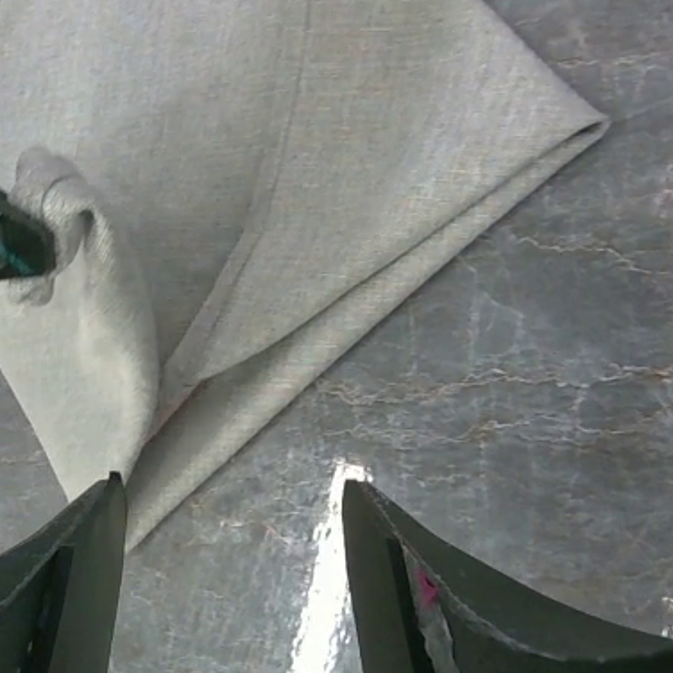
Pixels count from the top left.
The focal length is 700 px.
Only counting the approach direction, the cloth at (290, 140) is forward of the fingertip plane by 20.8 cm.
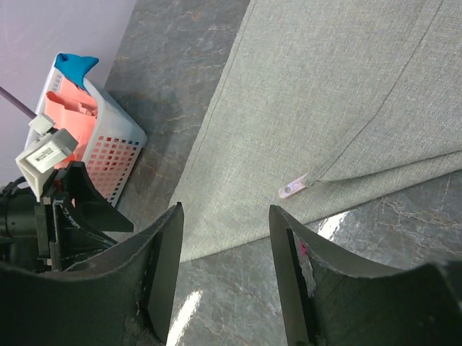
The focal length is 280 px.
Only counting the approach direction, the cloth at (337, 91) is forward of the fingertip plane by 15.9 cm.
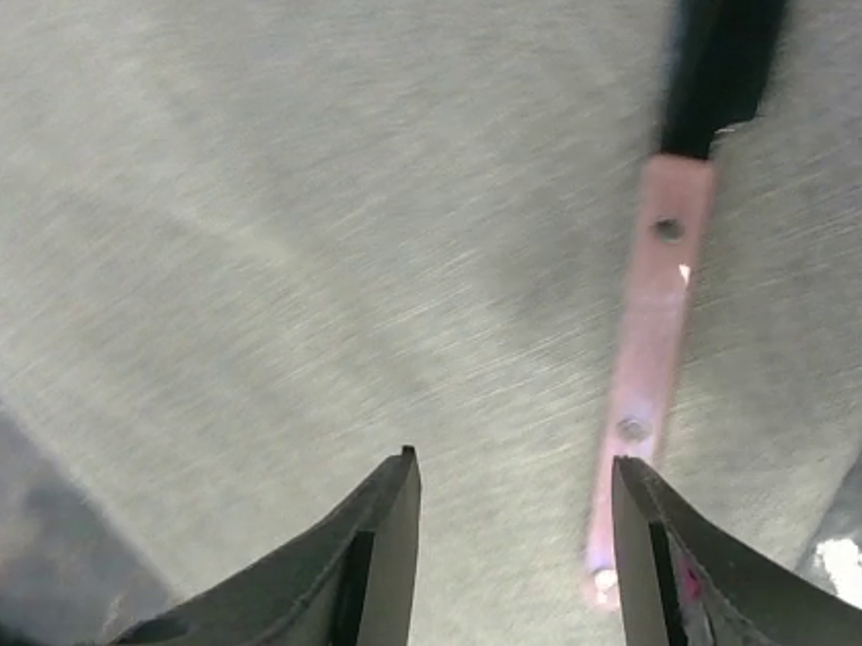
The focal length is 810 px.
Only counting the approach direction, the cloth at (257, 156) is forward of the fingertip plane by 6.4 cm.
